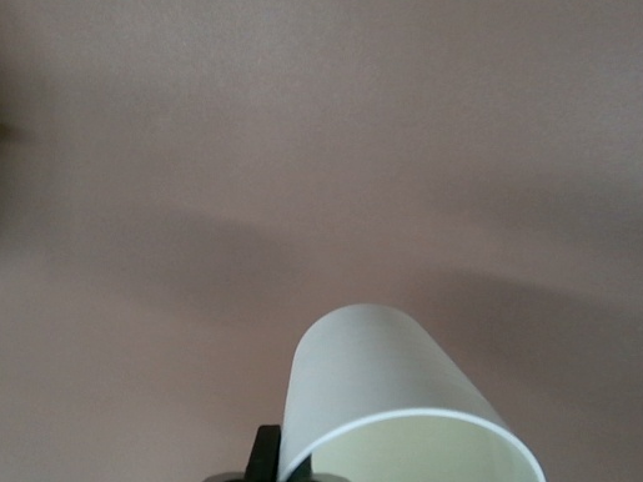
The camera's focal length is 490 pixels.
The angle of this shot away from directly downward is 18 deg.
